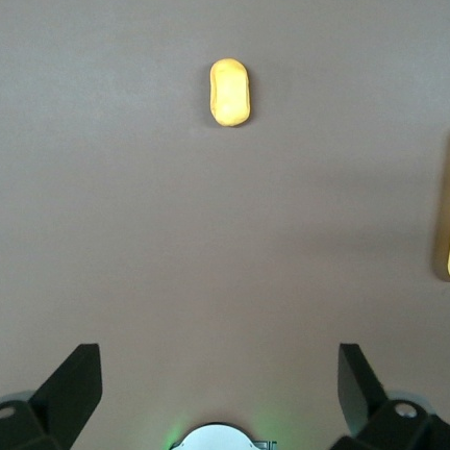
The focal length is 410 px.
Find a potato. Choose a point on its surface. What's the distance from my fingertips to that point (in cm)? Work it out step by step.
Where the fingertips would meet: pixel (220, 370), depth ≈ 16.4 cm
Potato: pixel (230, 93), depth ≈ 55.4 cm
Ahead = object depth − fingertip depth = 55.4 − 16.4 = 39.0 cm
Right of the fingertips ≈ -1.1 cm
Down from the fingertips ≈ -23.4 cm
Distance = √(ahead² + right² + down²) = √(39.0² + (-1.1)² + (-23.4)²) = 45.5 cm
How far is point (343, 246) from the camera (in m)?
0.66
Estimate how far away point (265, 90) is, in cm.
60.5
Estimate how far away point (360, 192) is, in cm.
63.6
